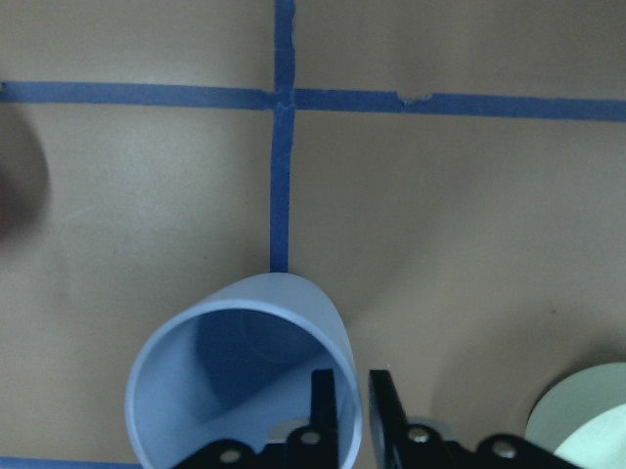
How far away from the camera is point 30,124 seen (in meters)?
0.226

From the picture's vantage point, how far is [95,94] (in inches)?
8.69

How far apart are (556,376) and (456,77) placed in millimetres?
181

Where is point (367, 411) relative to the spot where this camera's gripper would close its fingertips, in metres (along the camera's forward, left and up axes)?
(0.117, -0.019, -0.050)

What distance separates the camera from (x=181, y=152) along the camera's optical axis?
0.751 ft

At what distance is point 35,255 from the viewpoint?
0.249 meters

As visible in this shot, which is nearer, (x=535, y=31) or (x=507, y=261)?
(x=535, y=31)

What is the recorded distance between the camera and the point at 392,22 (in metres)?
0.207

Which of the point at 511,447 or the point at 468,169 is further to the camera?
the point at 468,169

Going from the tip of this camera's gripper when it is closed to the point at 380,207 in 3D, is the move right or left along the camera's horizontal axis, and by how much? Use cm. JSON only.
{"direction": "right", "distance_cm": 2.1}

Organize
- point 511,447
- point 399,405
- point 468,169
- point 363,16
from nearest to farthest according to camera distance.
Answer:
1. point 511,447
2. point 399,405
3. point 363,16
4. point 468,169

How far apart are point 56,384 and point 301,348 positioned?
15.4 cm

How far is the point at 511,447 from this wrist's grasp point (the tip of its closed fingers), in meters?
0.066

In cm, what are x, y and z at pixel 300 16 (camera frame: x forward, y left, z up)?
(20.8, 0.7, 10.1)

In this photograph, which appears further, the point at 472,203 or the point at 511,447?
the point at 472,203

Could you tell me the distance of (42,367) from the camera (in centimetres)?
27.3

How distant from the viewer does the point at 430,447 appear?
0.357 feet

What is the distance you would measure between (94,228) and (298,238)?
0.360 ft

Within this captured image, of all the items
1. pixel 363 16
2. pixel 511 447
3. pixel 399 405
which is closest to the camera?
pixel 511 447

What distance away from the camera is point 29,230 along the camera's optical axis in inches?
9.60

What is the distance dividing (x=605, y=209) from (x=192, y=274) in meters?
0.221

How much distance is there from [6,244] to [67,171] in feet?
0.189

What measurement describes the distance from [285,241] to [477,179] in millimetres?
104

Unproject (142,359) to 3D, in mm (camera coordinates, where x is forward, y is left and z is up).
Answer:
(167, 64, -45)

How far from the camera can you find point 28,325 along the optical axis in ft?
0.865

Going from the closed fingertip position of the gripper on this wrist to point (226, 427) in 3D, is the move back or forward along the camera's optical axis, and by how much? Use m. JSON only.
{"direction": "forward", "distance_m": 0.040}

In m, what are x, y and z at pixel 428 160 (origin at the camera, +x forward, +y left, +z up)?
(0.227, -0.057, 0.038)
